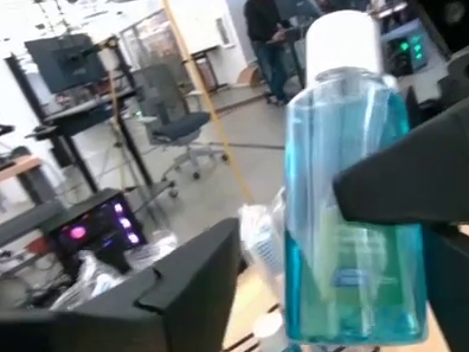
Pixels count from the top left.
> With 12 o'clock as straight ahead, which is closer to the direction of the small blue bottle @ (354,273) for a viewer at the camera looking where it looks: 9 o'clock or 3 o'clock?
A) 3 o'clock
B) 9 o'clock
A
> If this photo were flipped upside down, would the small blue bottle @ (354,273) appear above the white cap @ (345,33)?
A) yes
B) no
A
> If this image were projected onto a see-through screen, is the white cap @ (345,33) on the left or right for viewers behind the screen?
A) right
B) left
B
